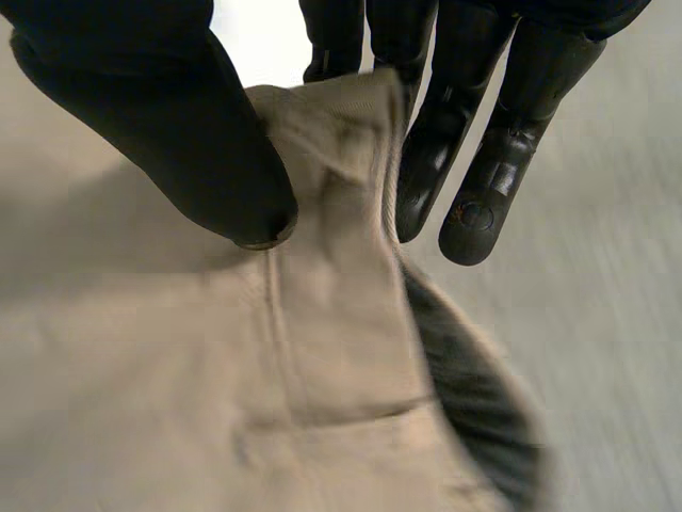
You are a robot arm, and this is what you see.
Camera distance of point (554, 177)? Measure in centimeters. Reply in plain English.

The camera is separated from point (554, 177) by 59.2 centimeters.

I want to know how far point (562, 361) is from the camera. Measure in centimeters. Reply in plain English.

Point (562, 361) is at a depth of 55.1 centimeters.

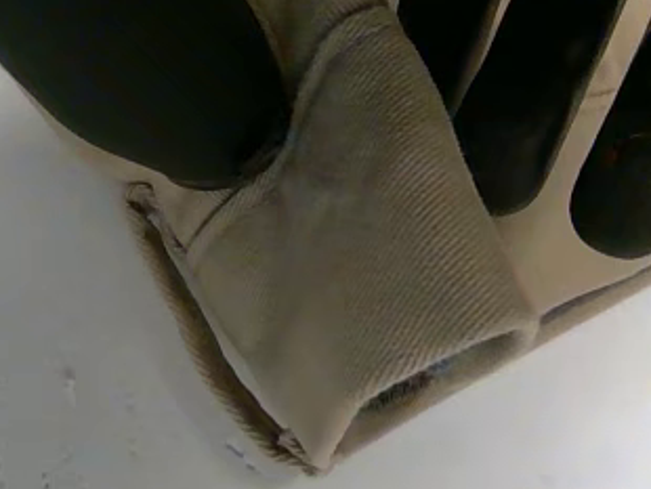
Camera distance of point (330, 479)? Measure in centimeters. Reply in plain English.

The camera is separated from point (330, 479) by 15.2 centimeters.

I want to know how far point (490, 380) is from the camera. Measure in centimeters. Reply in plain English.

Point (490, 380) is at a depth of 17.1 centimeters.

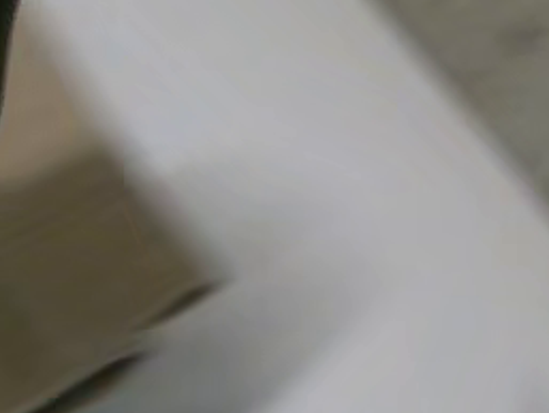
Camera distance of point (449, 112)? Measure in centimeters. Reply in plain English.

The camera is separated from point (449, 112) by 60.3 centimeters.

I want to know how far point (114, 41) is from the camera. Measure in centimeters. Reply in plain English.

Point (114, 41) is at a depth of 37.3 centimeters.

